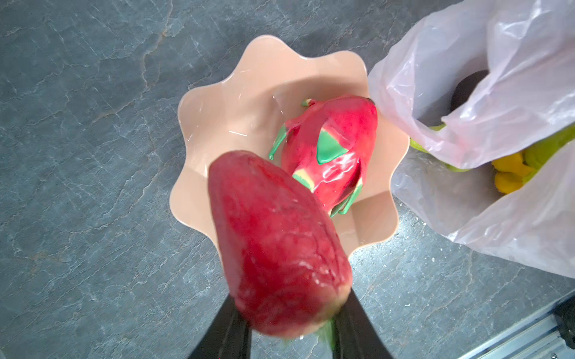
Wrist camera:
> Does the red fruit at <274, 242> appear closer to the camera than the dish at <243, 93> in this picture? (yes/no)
yes
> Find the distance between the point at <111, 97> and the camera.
247 millimetres
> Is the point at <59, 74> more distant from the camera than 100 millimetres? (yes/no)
yes
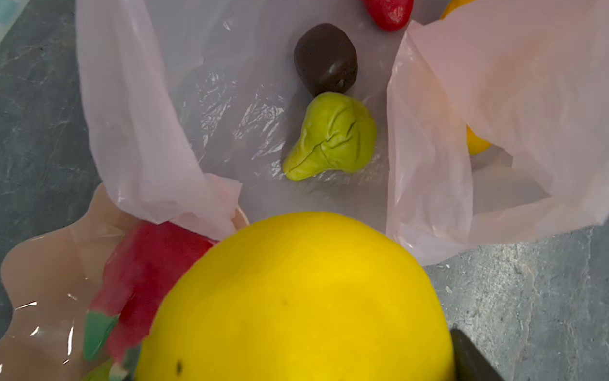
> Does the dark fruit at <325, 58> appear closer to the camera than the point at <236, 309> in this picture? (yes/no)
no
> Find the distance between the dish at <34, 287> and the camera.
279 millimetres
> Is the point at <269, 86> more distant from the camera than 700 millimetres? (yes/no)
no
